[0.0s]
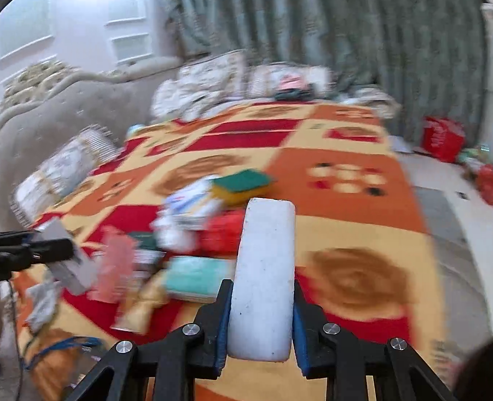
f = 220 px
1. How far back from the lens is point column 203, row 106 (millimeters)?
1549
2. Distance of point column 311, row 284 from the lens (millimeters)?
238
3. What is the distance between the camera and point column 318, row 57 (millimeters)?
1441
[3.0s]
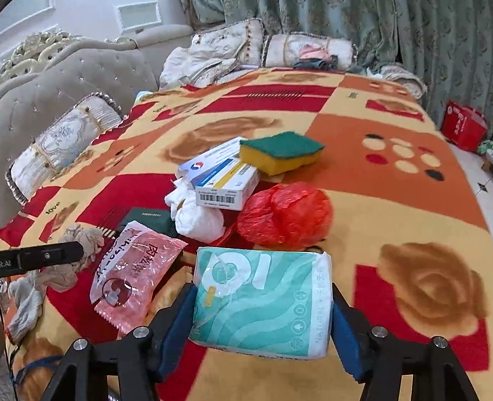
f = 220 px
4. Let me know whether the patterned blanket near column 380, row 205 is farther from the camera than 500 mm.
No.
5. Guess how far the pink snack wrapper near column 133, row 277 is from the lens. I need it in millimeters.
158
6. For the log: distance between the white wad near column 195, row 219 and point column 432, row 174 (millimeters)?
336
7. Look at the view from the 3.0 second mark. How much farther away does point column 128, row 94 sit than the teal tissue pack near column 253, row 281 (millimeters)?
1030
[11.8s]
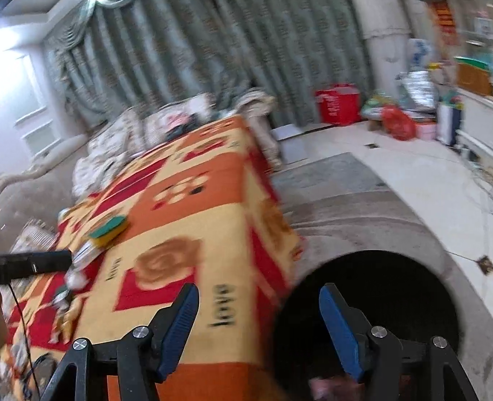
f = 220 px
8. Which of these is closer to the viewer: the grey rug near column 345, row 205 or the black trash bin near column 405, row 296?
black trash bin
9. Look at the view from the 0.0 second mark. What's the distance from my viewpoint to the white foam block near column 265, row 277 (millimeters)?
101
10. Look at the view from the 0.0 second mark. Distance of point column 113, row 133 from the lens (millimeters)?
1177
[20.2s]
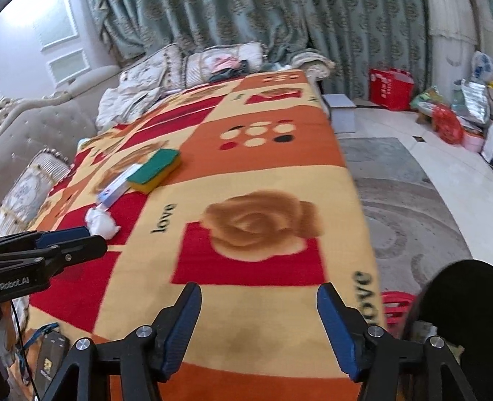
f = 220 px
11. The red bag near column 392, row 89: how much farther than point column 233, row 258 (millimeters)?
1200
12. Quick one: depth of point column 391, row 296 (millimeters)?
374
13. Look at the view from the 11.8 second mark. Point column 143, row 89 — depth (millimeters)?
1735
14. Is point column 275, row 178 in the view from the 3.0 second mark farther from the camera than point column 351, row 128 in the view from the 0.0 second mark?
No.
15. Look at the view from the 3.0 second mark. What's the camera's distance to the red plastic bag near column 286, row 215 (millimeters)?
176
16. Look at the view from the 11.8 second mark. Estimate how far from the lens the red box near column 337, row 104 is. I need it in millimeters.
1745
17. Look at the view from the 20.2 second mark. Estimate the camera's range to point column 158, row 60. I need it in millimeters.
1590
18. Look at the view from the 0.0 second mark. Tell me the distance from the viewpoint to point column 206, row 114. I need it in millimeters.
1471
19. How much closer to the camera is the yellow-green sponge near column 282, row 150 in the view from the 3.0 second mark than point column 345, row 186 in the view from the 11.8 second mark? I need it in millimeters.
857
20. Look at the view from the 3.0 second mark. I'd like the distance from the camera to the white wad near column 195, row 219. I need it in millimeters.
203
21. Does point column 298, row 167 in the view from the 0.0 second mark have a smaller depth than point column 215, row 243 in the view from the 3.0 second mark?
No.
